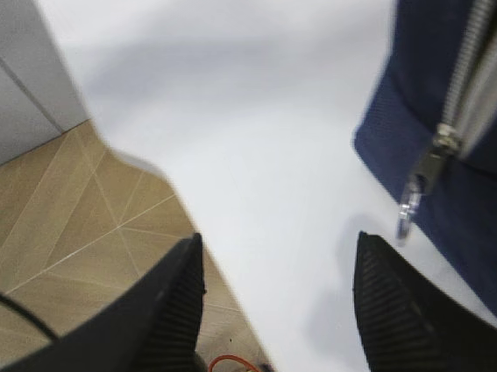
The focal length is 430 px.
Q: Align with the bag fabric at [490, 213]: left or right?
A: right
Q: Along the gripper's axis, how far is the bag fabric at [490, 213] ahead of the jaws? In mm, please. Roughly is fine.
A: 39 millimetres
